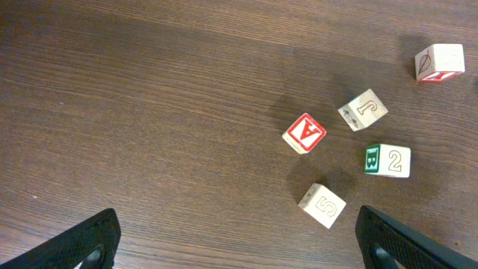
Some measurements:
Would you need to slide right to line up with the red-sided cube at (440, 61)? Yes.
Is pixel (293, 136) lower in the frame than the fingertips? No.
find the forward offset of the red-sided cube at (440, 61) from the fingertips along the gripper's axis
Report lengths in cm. 19.2 centimeters.
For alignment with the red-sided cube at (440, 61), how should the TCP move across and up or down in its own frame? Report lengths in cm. Right: 21.3 centimeters, up: 3.1 centimeters.
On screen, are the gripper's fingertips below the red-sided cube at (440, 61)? Yes.
